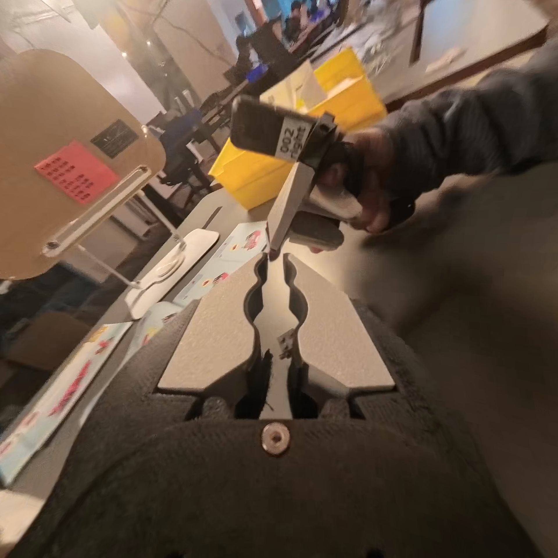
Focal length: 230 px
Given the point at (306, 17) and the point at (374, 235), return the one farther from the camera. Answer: point at (306, 17)
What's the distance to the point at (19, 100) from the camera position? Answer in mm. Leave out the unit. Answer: 353
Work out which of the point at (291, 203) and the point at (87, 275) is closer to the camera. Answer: point at (291, 203)
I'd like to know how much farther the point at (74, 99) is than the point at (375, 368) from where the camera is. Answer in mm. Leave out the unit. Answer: 321
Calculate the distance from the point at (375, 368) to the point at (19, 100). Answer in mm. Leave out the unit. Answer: 587
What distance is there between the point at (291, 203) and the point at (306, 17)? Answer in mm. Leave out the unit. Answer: 5812
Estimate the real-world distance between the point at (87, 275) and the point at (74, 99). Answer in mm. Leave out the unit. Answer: 3724
